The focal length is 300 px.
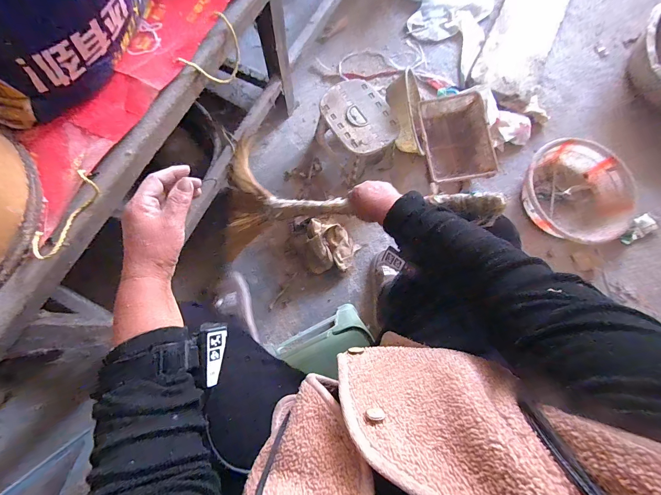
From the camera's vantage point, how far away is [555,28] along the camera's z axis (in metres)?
1.534

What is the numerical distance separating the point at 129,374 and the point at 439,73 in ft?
5.114

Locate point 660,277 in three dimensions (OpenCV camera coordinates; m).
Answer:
(1.342, 0.120, 1.228)

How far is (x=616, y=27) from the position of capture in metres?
1.705

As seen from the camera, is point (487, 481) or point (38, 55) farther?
point (38, 55)

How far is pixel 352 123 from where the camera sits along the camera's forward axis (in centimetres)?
95.4

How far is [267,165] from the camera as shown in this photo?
1130mm

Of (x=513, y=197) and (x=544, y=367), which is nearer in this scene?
(x=544, y=367)

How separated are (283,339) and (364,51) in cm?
127.5

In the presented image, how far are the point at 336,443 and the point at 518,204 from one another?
1.185 metres

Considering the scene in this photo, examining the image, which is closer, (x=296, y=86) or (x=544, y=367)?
(x=544, y=367)

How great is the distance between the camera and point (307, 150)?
1130mm

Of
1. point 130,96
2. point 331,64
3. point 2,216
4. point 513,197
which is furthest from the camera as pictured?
point 331,64

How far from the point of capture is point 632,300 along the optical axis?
3.592ft

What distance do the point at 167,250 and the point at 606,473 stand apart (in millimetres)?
388

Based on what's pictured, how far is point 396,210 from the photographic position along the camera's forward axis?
486 mm

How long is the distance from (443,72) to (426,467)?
1.544 meters

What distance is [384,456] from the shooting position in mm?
220

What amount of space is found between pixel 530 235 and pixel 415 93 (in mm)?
688

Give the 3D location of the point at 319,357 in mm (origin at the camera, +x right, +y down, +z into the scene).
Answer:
(-22, 216, 592)

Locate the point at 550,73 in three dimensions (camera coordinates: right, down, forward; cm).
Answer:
(105.3, -83.6, 144.8)

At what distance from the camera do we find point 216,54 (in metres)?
0.622

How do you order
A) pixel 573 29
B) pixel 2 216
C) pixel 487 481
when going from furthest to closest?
pixel 573 29
pixel 2 216
pixel 487 481
